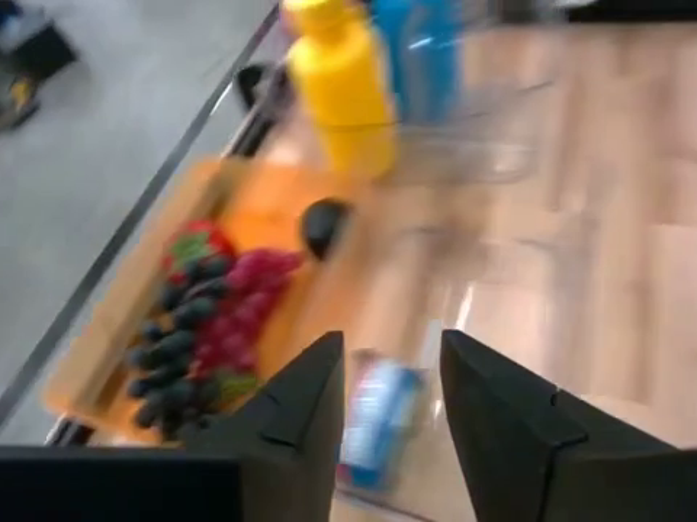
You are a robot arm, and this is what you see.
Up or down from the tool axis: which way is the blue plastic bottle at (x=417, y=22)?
Up.

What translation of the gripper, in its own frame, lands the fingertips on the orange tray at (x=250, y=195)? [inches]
4.5 inches to the left, 1.6 inches down, 14.7 inches forward.

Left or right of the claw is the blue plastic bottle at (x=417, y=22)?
Right.

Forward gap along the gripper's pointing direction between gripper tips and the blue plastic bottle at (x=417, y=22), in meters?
~0.293 meters.

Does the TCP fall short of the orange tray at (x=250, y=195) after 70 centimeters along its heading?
No.

